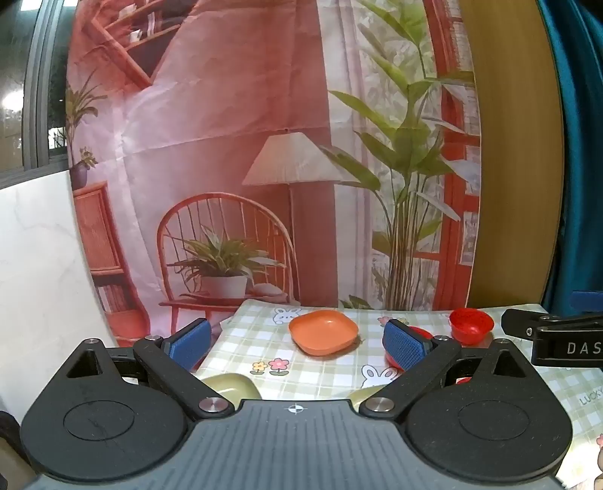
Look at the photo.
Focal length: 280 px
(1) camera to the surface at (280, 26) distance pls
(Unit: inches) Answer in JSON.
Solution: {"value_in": 20.2}
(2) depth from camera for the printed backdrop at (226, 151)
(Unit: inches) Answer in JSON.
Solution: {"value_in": 25.4}
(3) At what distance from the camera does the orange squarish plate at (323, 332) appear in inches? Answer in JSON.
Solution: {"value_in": 25.8}
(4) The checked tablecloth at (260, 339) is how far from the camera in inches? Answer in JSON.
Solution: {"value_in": 25.4}
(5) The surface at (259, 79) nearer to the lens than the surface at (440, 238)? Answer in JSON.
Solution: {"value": true}
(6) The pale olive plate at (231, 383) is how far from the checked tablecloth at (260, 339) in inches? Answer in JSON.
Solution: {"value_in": 6.4}
